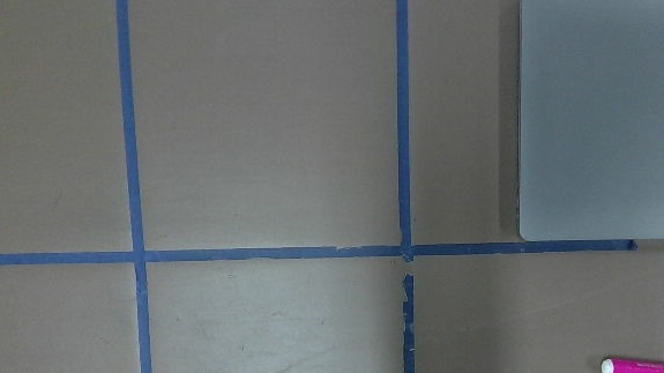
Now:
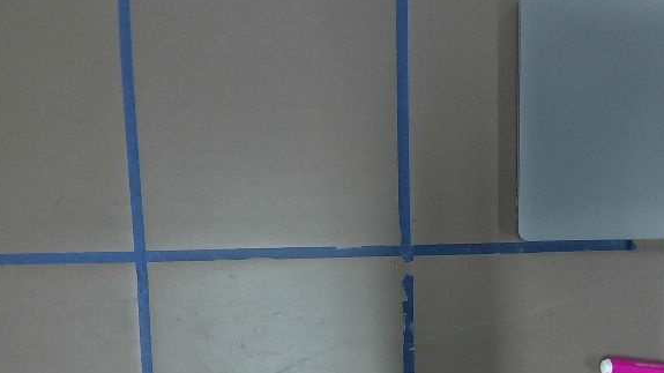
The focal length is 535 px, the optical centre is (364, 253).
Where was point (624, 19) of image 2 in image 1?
[626, 17]
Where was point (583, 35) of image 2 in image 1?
[585, 33]
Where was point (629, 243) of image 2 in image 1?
[631, 242]
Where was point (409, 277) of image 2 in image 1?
[409, 277]
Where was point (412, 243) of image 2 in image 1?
[413, 243]
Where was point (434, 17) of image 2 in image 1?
[435, 16]
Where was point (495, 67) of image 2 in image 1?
[496, 66]
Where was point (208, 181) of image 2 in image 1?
[207, 181]
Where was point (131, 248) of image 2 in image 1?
[129, 248]
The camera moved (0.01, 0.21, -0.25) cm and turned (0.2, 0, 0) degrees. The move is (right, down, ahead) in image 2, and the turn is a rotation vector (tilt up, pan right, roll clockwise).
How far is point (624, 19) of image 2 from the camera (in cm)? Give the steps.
Same point in image 1: (626, 17)
Lens distortion: small
Without the rotation = (626, 17) rotated by (-0.2, 0, 0) degrees = (626, 19)
Shift in x = 626 - 624 = 2 px, too small to triangulate
Estimated depth ≈ 45.9 cm
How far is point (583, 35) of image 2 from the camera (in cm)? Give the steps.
Same point in image 1: (585, 33)
Lens distortion: small
Without the rotation = (585, 33) rotated by (-0.2, 0, 0) degrees = (585, 35)
Shift in x = 585 - 583 = 2 px, too small to triangulate
Estimated depth ≈ 46.1 cm
